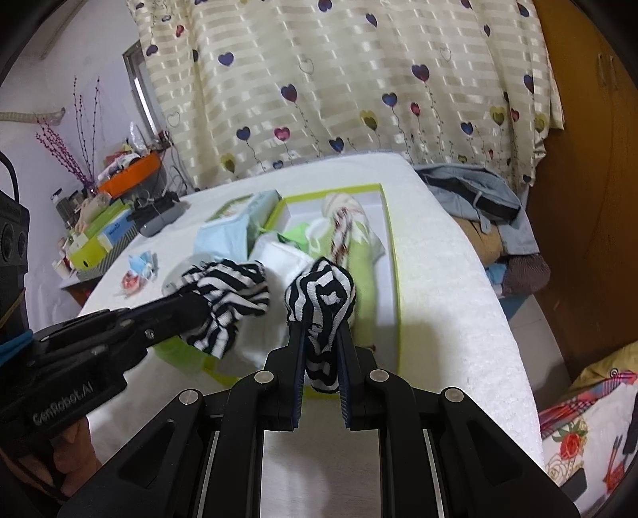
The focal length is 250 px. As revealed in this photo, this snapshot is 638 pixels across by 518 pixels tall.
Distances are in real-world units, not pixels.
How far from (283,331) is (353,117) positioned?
2.355ft

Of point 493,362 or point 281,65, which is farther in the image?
point 281,65

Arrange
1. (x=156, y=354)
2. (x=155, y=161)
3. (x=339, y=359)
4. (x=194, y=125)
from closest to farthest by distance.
(x=339, y=359) → (x=156, y=354) → (x=194, y=125) → (x=155, y=161)

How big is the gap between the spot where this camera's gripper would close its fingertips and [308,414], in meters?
0.077

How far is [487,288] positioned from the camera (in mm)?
193

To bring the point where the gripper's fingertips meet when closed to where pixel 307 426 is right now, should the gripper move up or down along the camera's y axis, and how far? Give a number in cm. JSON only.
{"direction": "down", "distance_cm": 7.8}

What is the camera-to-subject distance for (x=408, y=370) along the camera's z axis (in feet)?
0.533

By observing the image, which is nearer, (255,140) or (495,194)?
(495,194)

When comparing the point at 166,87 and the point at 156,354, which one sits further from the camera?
the point at 166,87

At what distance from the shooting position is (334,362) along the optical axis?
0.354 feet

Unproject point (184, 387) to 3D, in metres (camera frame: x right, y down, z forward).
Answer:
(-0.131, 0.119, 0.196)

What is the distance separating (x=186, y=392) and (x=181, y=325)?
0.164ft

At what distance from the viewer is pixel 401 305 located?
210mm

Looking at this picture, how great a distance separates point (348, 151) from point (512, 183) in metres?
0.681

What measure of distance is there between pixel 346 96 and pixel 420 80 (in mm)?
260

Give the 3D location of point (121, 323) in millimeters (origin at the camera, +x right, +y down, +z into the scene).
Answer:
(-92, 27, 86)

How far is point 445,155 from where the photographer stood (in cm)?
71.9

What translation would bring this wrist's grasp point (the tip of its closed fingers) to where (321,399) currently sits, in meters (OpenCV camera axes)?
(0.002, 0.062, 0.034)

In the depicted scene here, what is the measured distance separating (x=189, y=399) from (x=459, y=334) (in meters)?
0.190

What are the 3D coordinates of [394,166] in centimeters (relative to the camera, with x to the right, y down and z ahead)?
(15.5, -20.3, 45.1)

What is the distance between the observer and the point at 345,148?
684 mm

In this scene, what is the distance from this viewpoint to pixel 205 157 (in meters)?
0.680

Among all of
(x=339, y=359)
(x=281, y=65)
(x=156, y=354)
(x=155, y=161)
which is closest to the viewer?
(x=339, y=359)

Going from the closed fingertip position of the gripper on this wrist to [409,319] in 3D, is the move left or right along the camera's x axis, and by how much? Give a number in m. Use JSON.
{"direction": "right", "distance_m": 0.077}

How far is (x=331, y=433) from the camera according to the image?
0.467ft

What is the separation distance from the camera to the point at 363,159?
1.707 ft

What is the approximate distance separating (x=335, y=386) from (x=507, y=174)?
101.3 cm
